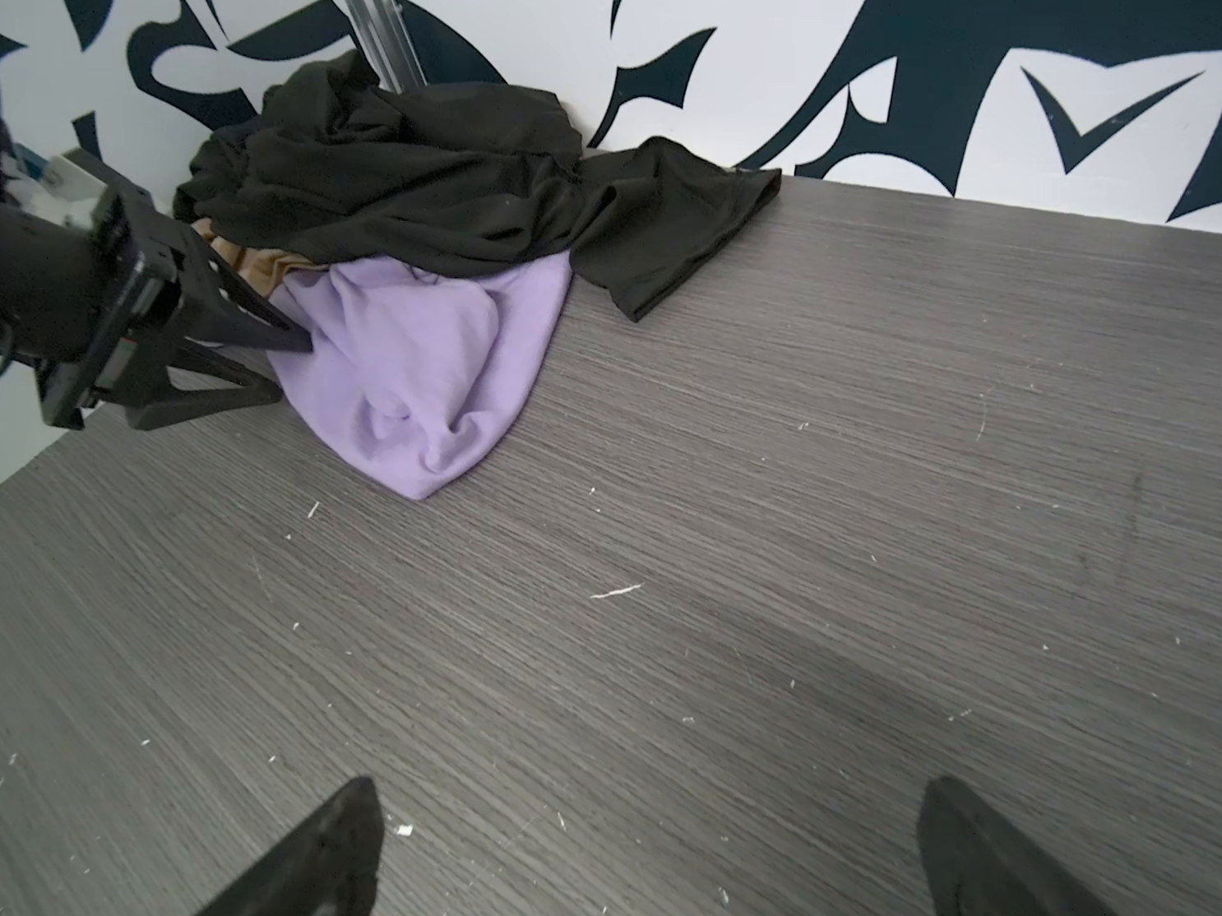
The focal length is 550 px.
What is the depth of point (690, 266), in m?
0.363
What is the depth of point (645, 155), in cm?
41.5
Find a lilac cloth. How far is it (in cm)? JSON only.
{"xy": [408, 388], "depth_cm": 28.9}
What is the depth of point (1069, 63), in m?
0.321
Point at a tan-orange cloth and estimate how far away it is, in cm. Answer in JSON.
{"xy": [260, 265], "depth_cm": 37.5}
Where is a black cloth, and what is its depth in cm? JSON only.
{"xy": [446, 179], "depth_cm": 38.8}
